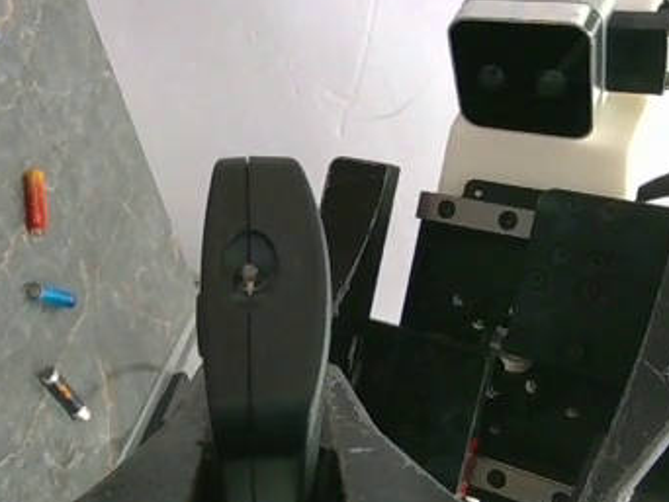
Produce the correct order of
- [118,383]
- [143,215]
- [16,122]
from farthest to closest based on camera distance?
[143,215]
[118,383]
[16,122]

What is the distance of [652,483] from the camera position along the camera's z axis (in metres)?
0.20

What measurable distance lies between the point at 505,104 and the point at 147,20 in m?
0.57

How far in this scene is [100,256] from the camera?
1.815ft

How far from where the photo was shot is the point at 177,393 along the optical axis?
60.7cm

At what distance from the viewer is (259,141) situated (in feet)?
2.54

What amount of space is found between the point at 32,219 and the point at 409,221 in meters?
0.44

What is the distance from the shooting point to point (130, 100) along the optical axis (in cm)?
75.4

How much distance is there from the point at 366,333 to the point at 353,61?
556mm

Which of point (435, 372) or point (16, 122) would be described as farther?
point (16, 122)

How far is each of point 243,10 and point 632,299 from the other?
0.60m

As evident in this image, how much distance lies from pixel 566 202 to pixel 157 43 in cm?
59.9

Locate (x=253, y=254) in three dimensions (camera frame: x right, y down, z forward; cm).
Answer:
(-0.8, 0.0, 7.9)

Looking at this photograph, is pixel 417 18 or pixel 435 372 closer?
pixel 435 372

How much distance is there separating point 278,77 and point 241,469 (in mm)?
708

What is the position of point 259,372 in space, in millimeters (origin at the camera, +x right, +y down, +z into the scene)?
(-7, 12, 75)

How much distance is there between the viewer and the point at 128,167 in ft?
2.23

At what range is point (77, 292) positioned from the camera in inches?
19.53

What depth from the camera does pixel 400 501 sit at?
83 mm

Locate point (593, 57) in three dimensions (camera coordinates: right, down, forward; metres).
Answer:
(0.070, -0.053, 0.216)

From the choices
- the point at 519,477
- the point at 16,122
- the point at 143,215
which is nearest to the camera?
the point at 519,477

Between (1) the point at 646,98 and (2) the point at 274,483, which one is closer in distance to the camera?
(2) the point at 274,483

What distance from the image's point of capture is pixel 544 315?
22.4 cm
